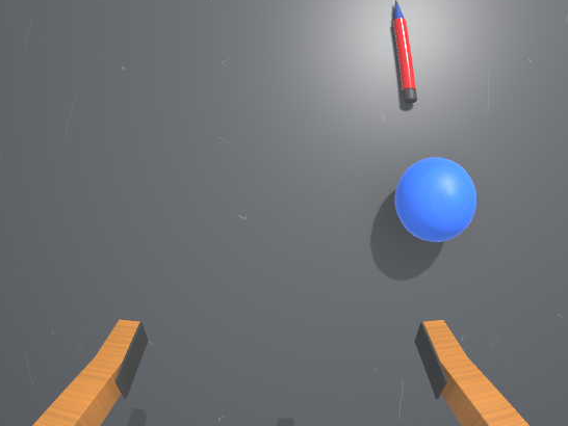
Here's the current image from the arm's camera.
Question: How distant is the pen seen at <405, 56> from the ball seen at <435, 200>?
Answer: Approx. 12.0 cm.

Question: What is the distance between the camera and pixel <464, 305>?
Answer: Approx. 24.2 cm.

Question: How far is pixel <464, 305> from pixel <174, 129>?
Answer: Approx. 26.9 cm.

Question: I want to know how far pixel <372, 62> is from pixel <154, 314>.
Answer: Approx. 26.5 cm.

